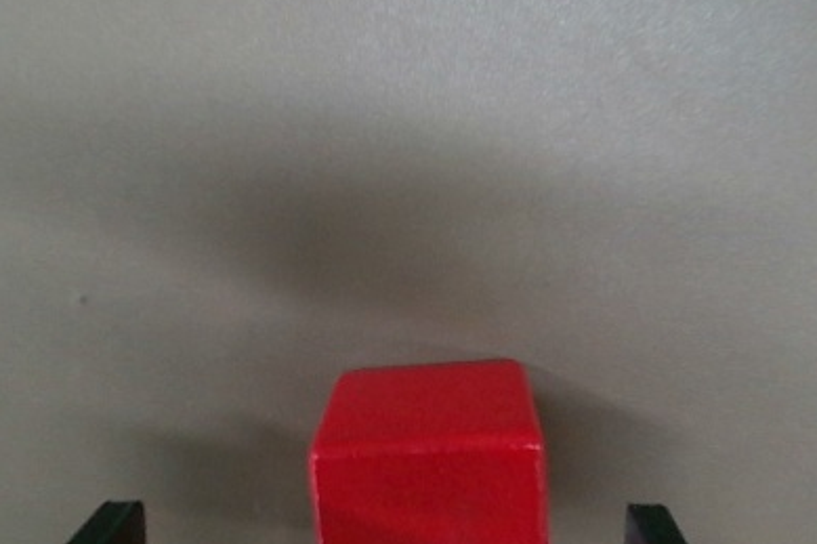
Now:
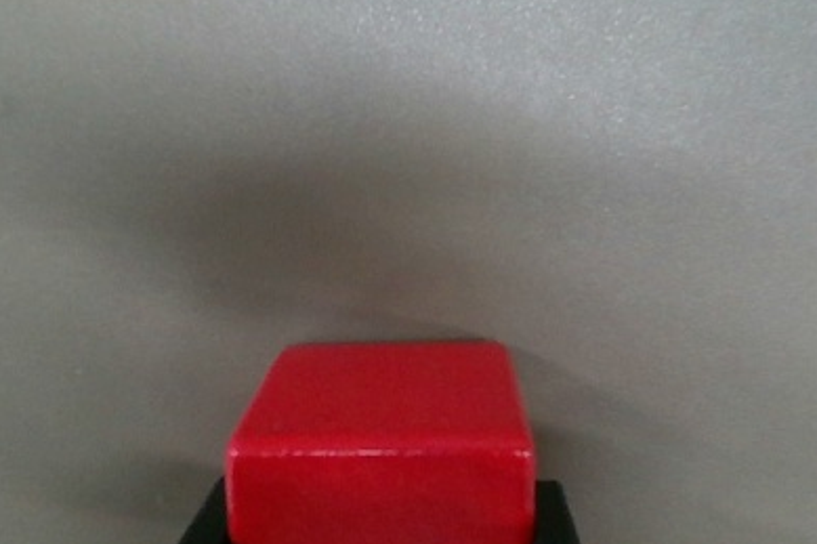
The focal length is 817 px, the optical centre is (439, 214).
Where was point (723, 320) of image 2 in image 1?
[715, 341]
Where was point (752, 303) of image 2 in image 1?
[739, 326]
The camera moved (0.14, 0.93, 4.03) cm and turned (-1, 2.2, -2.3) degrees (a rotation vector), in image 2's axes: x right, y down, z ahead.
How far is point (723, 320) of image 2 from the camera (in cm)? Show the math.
Match in image 1: (715, 341)
Lens distortion: small
With the camera's turn undone = (715, 341) rotated by (1, -2.2, 2.3) degrees = (675, 335)
Parallax in x = 675 - 723 = -48 px
Pixels from centre = 675 - 439 = 236 px
Depth = (focal length · move right - pixels from centre · move ahead) / parallax = (817 · 0.14 - 236 · 4.03) / (-48) = (114.38 - 951.08) / (-48) = -836.7 / (-48) = 17.4 cm
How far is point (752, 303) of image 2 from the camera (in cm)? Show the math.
Match in image 1: (739, 326)
Lens distortion: small
With the camera's turn undone = (739, 326) rotated by (1, -2.2, 2.3) degrees = (699, 321)
Parallax in x = 699 - 752 = -53 px
Pixels from centre = 699 - 439 = 260 px
Depth = (focal length · move right - pixels from centre · move ahead) / parallax = (817 · 0.14 - 260 · 4.03) / (-53) = (114.38 - 1047.8) / (-53) = -933.42 / (-53) = 17.6 cm
